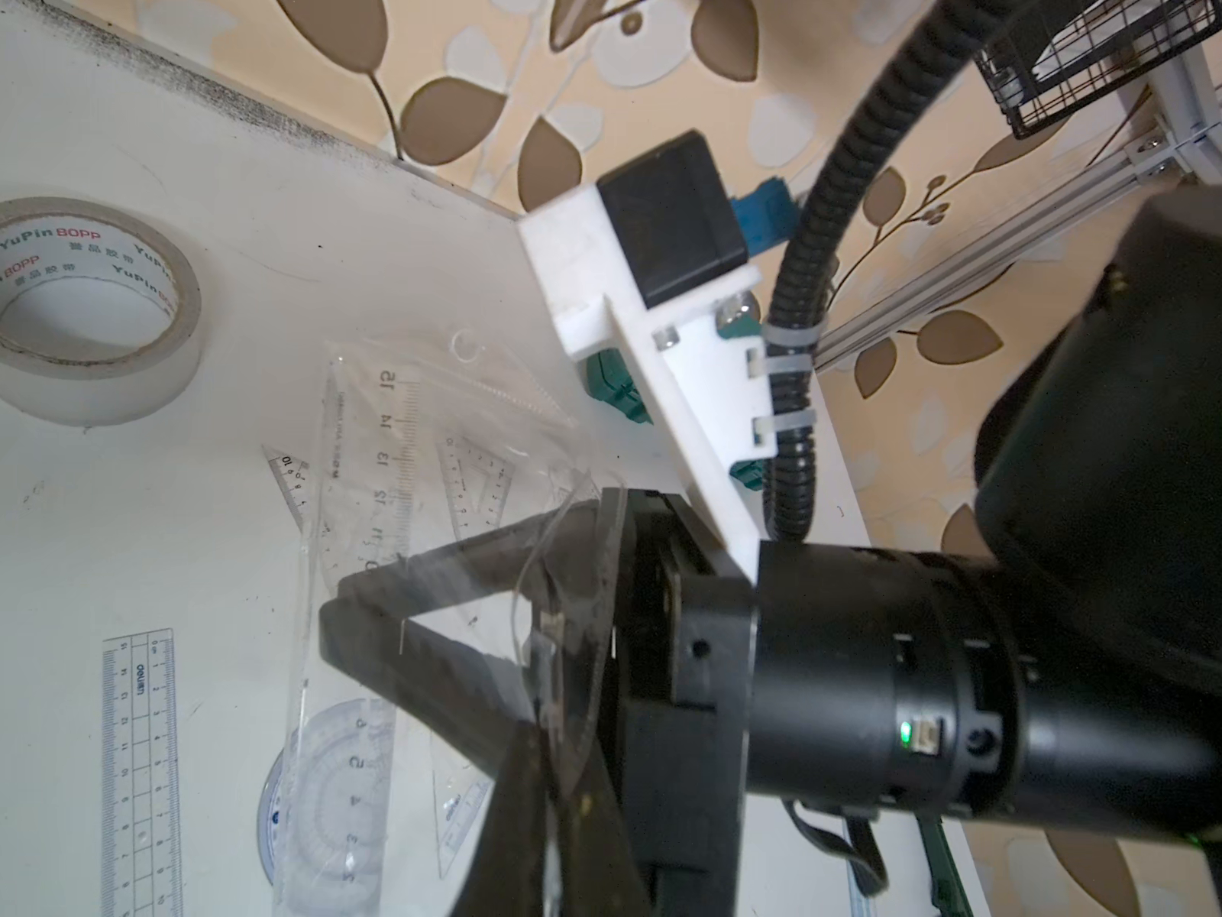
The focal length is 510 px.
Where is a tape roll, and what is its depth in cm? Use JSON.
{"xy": [73, 377], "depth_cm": 23.2}
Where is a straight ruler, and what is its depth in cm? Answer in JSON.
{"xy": [139, 701], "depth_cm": 23.8}
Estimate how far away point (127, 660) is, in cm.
24.1
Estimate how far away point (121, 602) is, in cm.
24.7
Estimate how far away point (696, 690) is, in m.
0.089
